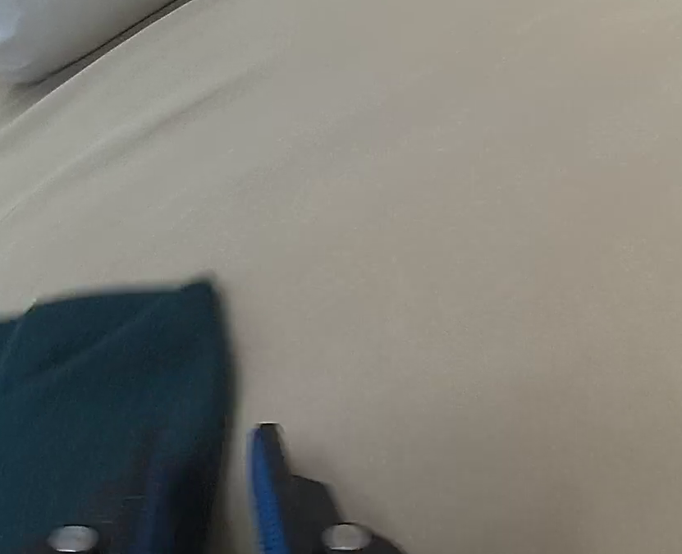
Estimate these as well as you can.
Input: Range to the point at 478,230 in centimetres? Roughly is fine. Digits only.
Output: 16
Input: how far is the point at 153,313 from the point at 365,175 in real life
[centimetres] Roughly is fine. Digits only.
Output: 9
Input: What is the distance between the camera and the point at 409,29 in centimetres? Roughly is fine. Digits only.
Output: 22
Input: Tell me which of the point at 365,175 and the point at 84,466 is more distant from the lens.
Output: point at 365,175
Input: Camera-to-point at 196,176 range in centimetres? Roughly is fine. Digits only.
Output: 20
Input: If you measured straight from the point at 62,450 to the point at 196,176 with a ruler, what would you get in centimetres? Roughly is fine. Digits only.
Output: 12
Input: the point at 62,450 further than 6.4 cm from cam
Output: yes
